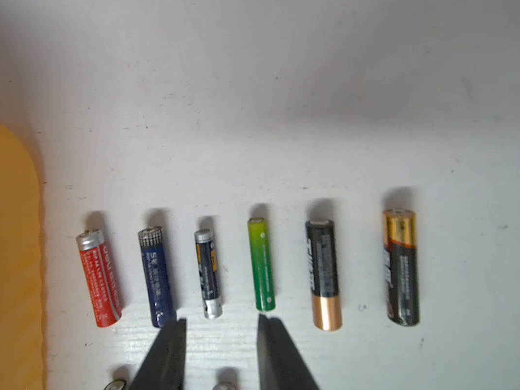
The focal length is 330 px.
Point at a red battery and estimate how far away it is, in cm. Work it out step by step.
Position in the image: (95, 253)
Endpoints: (89, 230), (111, 324)
Size in pixels = √((111 − 89)² + (324 − 230)²) = 97 px
Real size ≈ 4.8 cm
Depth = focal length × real size ÷ size in pixels = 330 × 4.8 ÷ 97 = 16.3 cm
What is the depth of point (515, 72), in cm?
15.0
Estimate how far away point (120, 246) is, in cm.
18.3
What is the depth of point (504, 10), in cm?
15.0
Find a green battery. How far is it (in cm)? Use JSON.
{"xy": [264, 291], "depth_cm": 16.4}
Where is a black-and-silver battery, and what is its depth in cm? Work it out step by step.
Position in the image: (205, 251)
Endpoints: (203, 229), (214, 318)
Size in pixels = √((214 − 203)² + (318 − 229)²) = 90 px
Real size ≈ 4.3 cm
Depth = focal length × real size ÷ size in pixels = 330 × 4.3 ÷ 90 = 15.8 cm
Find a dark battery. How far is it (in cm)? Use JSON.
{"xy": [401, 271], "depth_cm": 15.0}
